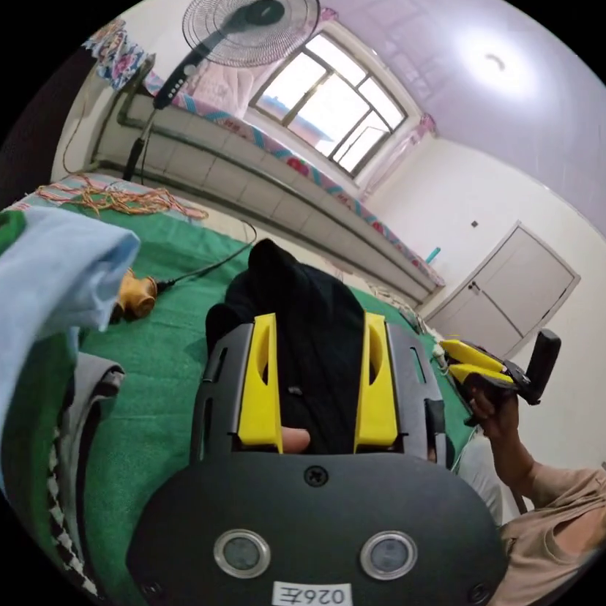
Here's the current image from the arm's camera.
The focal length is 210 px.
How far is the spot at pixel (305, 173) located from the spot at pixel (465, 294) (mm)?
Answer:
2724 mm
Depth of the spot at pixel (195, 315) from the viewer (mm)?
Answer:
343 mm
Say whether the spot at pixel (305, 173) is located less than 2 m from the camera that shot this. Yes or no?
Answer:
Yes
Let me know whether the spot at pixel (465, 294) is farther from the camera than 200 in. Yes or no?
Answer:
No
